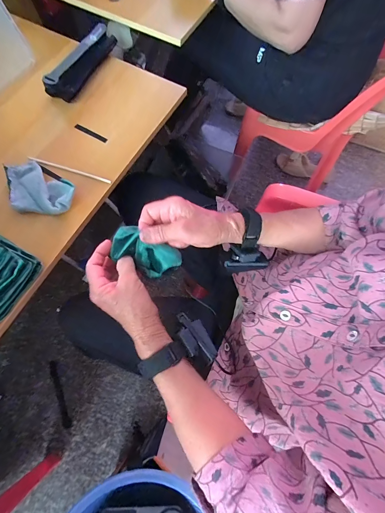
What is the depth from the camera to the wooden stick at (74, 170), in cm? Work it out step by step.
Opposite edges: (28, 158), (110, 181)
Real span parallel to the image plane ≈ 15.8 cm
Apparent span = sqrt((110 - 28)^2 + (181 - 158)^2) = 85 px
Focal length ≈ 260 px
Distance = focal length * real span / apparent span = 260 * 15.8 / 85 = 48.3 cm
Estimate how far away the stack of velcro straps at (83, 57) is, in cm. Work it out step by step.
Opposite edges: (50, 96), (112, 35)
Real span parallel to the image plane ≈ 17.9 cm
Apparent span = sqrt((112 - 50)^2 + (96 - 35)^2) = 87 px
Distance = focal length * real span / apparent span = 260 * 17.9 / 87 = 53.5 cm
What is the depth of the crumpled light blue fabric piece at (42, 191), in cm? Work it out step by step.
Opposite edges: (8, 187), (74, 187)
Real span parallel to the image plane ≈ 11.6 cm
Apparent span = 74 - 8 = 66 px
Distance = focal length * real span / apparent span = 260 * 11.6 / 66 = 45.7 cm
